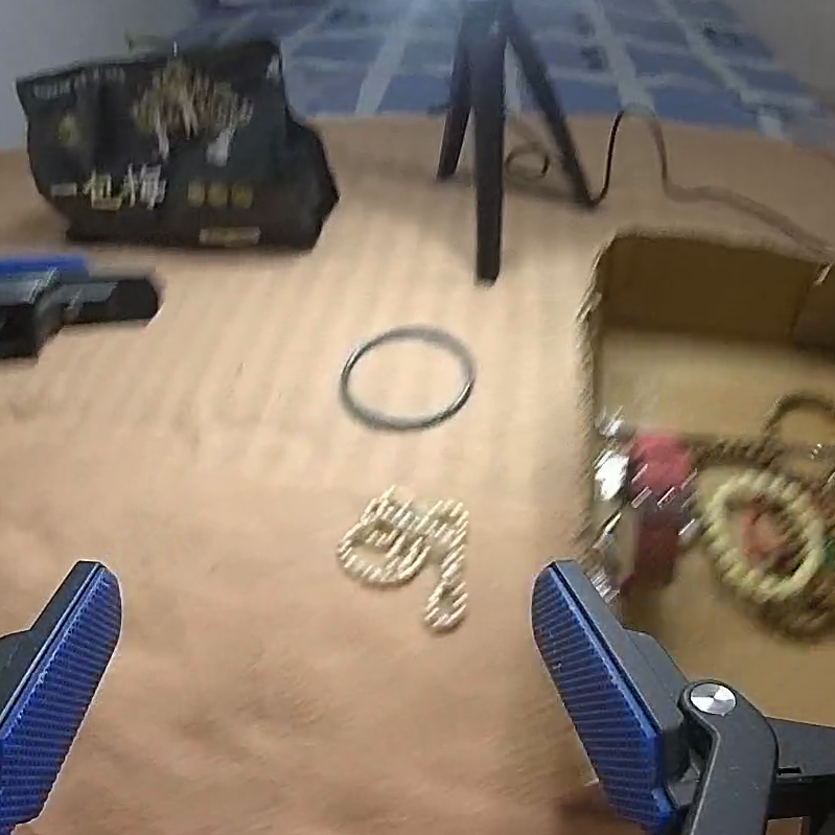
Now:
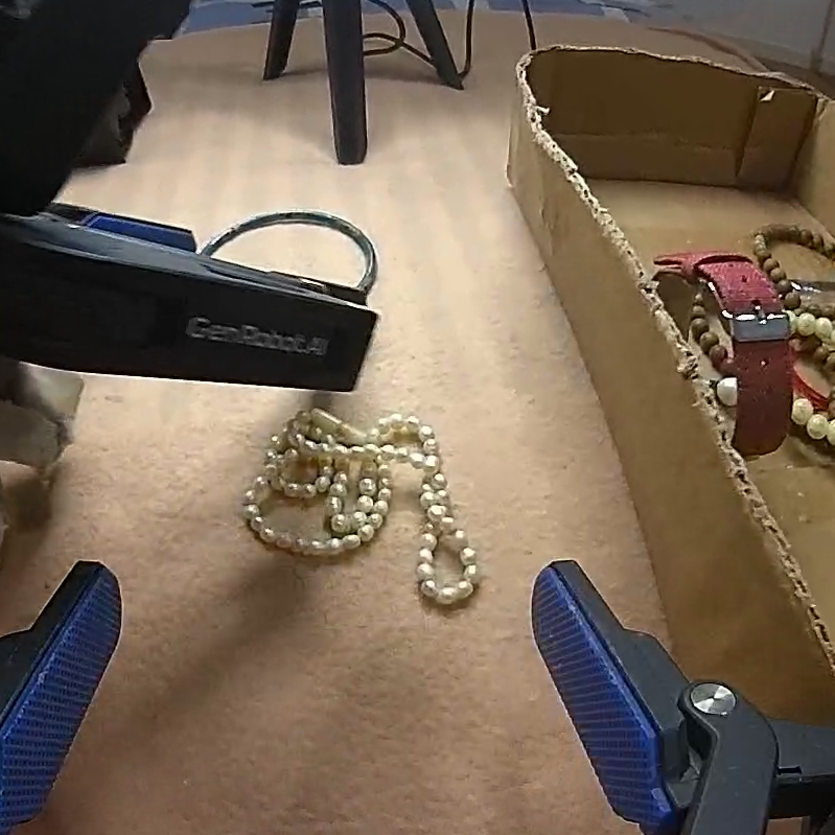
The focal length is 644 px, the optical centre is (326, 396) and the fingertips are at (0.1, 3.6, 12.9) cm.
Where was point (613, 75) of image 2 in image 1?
[680, 257]
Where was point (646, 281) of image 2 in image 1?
[602, 454]
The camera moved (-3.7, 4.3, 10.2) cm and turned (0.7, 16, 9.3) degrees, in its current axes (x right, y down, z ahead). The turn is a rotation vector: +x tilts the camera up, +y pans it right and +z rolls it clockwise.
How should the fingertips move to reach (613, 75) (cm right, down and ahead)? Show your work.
Match in image 1: (680, 257)
Lens distortion: too large to triangulate
Estimated depth ≈ 22.8 cm
Right of the camera ≈ 12.2 cm
Down from the camera ≈ -13.6 cm
Offset = (right, down, depth) - fingertips = (12.2, -13.6, 22.8) - (0.1, 3.6, 12.9) = (12.1, -17.2, 9.9) cm
Between the fingers? no
